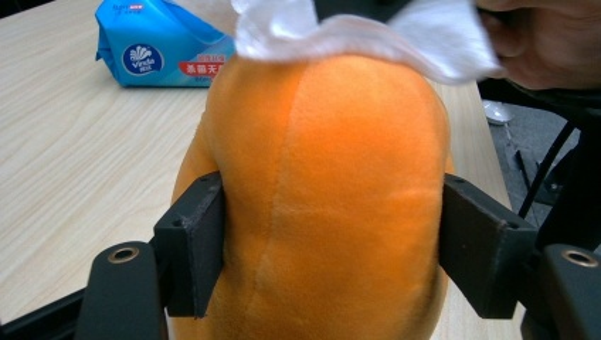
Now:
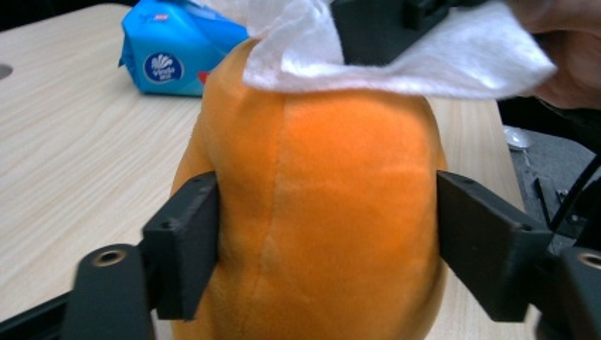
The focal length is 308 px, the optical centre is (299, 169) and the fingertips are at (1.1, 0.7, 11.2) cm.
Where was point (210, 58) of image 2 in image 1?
[189, 48]
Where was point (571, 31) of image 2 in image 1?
[537, 9]
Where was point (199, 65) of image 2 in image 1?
[178, 56]
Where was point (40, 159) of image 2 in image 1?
[25, 158]
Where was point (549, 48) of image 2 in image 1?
[516, 27]
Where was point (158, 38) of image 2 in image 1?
[134, 29]
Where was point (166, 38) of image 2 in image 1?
[143, 29]
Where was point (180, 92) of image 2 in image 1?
[162, 84]
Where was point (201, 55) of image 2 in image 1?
[181, 45]
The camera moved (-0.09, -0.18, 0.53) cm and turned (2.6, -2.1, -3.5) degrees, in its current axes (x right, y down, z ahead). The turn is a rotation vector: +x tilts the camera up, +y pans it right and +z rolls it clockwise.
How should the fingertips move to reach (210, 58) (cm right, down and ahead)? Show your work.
Same point in image 1: (189, 48)
Lens distortion: small
Corrected for the turn = (189, 48) rotated by (-2.6, 2.1, 3.5) degrees = (210, 59)
Disparity in y = 59 - 58 = 1 px, too small to triangulate
Estimated depth ~ 27.8 cm
Right of the camera = (x - centre x) * depth / focal length = (210 - 299) * 27.8 / 308 = -8.0 cm
Down from the camera = (y - centre y) * depth / focal length = (58 - 169) * 27.8 / 308 = -10.0 cm
Offset = (right, down, depth) - fingertips = (-8.0, -10.0, 27.8) - (1.1, 0.7, 11.2) = (-9.1, -10.7, 16.6) cm
Is that point where the fingertips would close? no
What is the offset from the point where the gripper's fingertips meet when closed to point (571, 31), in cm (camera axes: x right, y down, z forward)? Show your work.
Same point in image 1: (537, 9)
Lens distortion: small
Corrected for the turn = (537, 9) rotated by (-2.6, 2.1, 3.5) degrees = (559, 37)
Disparity in x = 559 - 571 = -12 px
Pixels from centre = 559 - 299 = 260 px
Depth = (focal length * move right - pixels from centre * move ahead) / disparity = (308 * (-0.09) - 260 * 0.53) / (-12) = (-27.72 - 137.8) / (-12) = -165.52 / (-12) = 13.8 cm
Right of the camera = (x - centre x) * depth / focal length = (571 - 299) * 13.8 / 308 = 12.2 cm
Down from the camera = (y - centre y) * depth / focal length = (31 - 169) * 13.8 / 308 = -6.2 cm
Offset = (right, down, depth) - fingertips = (12.2, -6.2, 13.8) - (1.1, 0.7, 11.2) = (11.1, -6.9, 2.6) cm
Is that point where the fingertips would close? no
